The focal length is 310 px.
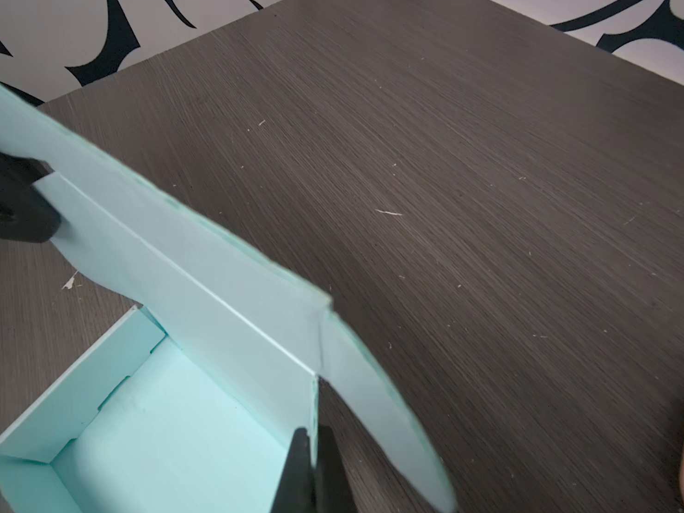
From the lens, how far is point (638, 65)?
1.232 feet

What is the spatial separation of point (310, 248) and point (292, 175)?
0.282 ft

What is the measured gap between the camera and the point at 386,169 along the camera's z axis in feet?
1.02

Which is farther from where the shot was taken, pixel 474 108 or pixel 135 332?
pixel 474 108

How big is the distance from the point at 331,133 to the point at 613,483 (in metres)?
0.33

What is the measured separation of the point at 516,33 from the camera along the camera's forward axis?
16.59 inches

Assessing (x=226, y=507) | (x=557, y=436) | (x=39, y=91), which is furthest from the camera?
(x=39, y=91)

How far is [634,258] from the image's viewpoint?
25.4 centimetres

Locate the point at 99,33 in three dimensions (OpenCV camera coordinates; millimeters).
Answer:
(-373, -321, 451)

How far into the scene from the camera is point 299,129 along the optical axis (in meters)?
0.35

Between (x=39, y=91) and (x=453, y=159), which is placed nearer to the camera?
(x=453, y=159)

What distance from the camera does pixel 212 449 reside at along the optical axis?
0.618 feet

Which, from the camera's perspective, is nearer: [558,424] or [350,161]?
[558,424]

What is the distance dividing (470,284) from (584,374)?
8.3 cm

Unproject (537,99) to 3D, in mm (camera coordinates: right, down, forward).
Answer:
(204, -154, 353)

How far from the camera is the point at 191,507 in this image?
174 mm

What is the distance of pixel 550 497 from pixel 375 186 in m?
0.24

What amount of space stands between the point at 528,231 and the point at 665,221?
0.336ft

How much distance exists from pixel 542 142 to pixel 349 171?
0.612ft

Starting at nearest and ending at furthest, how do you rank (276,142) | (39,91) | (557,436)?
(557,436), (276,142), (39,91)

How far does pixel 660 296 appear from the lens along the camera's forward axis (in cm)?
23.8

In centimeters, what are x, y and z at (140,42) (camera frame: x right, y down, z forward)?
(-33.2, -32.9, 48.7)

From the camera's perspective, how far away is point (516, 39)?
41.5 cm
